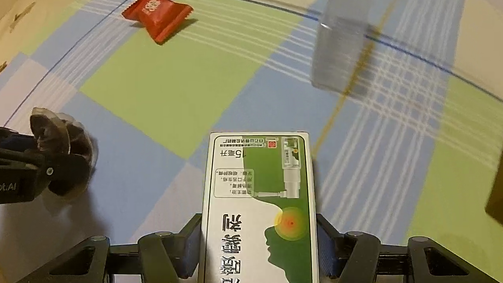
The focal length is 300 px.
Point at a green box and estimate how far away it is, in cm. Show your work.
Location: (261, 216)
Endpoints: (202, 217), (316, 217)
Size in the image = 316 − 202 = 114 px
True size ≈ 4.9 cm
Depth = focal length × true size ÷ size in the image = 300 × 4.9 ÷ 114 = 12.9 cm
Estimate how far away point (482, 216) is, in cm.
15.2
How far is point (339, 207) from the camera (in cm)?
16.8
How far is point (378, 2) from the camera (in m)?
0.257
